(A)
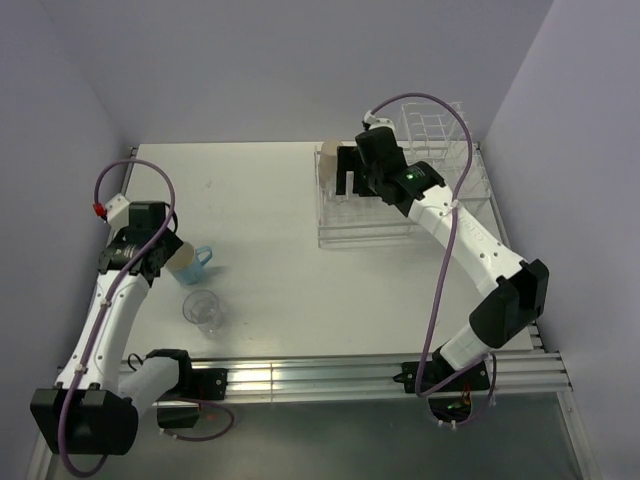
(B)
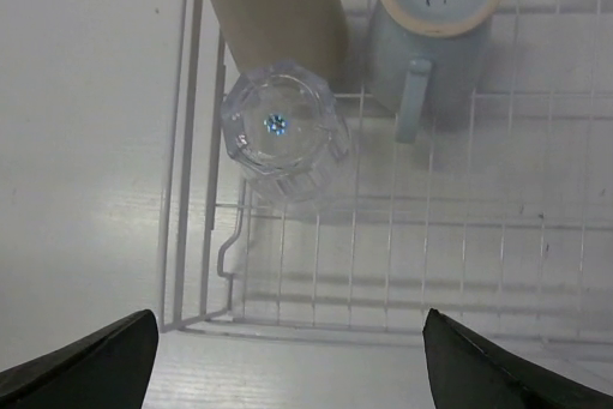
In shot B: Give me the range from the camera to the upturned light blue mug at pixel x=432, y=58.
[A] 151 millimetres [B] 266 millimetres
[B] 266 millimetres
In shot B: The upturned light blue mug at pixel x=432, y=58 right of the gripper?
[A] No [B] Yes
[B] Yes
